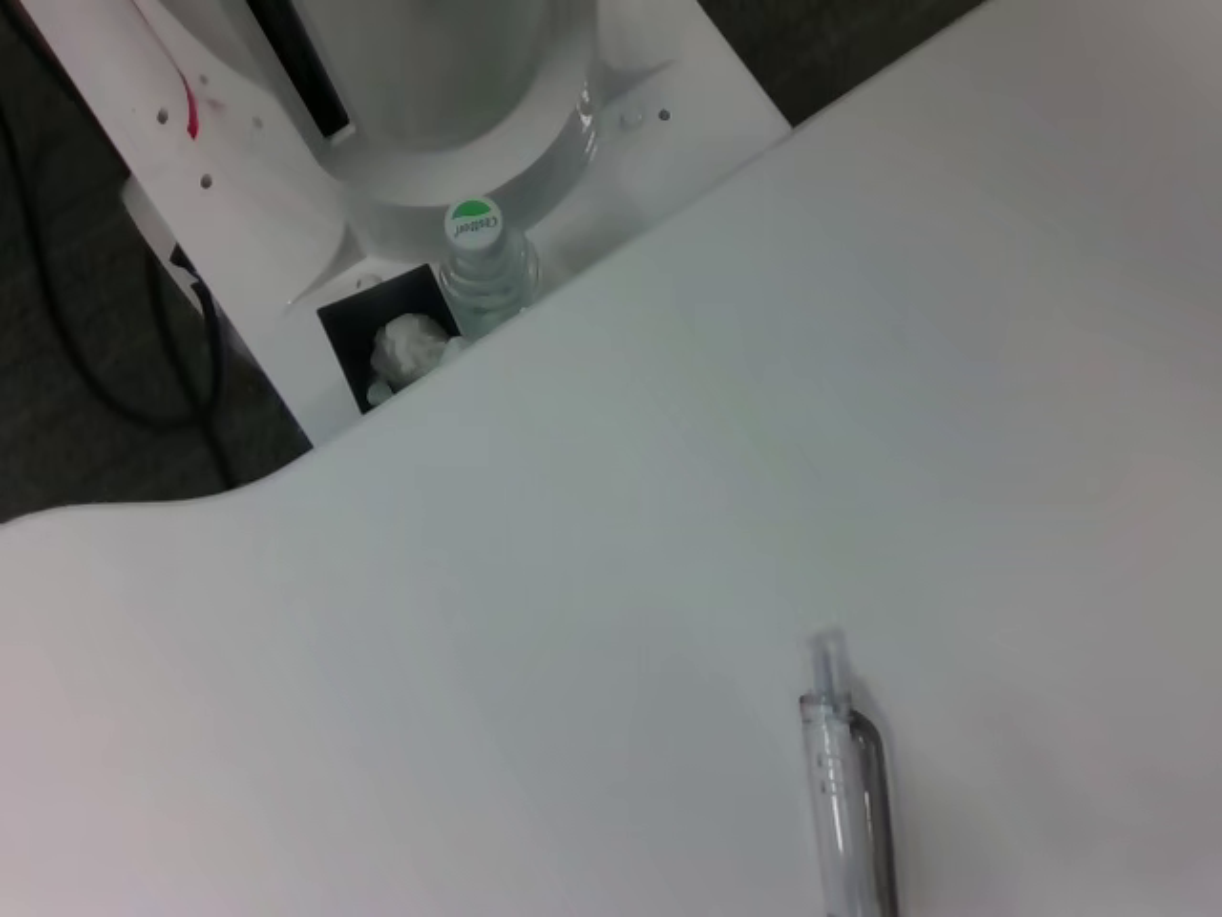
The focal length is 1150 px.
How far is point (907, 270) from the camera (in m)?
0.257
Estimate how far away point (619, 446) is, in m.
0.250
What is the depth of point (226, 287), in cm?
75.9
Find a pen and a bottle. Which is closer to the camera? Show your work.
Pen: at (837, 784), depth ≈ 23.0 cm
Bottle: at (489, 268), depth ≈ 60.7 cm
Compare the depths: 23.0 < 60.7
Closer to the camera: pen
